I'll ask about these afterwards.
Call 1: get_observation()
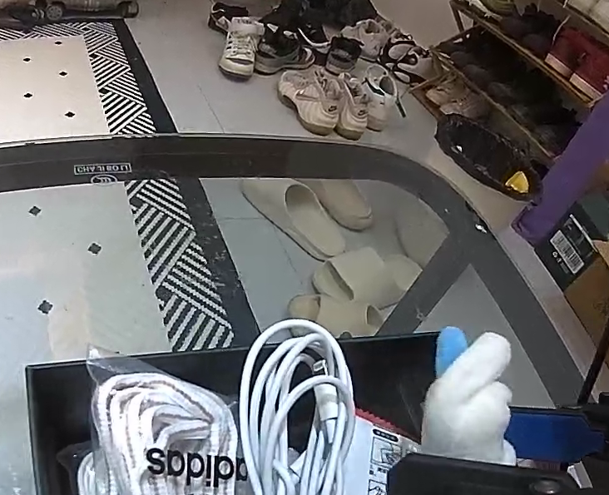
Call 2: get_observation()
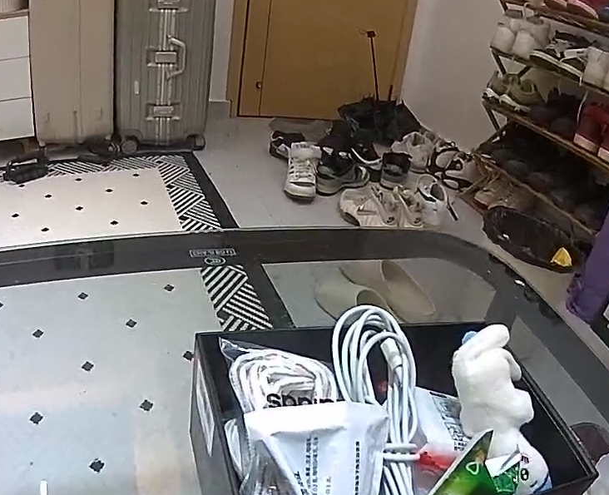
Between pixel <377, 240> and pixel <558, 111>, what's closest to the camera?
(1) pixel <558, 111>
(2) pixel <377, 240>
(2)
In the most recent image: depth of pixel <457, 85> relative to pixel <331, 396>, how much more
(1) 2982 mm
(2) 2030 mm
(2)
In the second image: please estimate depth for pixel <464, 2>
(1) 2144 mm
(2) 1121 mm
(1)
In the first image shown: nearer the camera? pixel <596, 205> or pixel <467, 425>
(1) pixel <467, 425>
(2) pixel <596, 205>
(1)
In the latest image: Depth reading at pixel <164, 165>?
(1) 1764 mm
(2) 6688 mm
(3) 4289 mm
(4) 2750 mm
(1)
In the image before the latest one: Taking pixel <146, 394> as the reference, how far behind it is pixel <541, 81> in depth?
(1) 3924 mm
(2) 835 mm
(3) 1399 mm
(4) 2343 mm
(3)
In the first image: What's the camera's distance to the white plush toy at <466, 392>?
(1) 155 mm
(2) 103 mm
(1)
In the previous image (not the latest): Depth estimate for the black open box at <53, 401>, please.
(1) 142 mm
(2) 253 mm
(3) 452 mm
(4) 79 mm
(1)
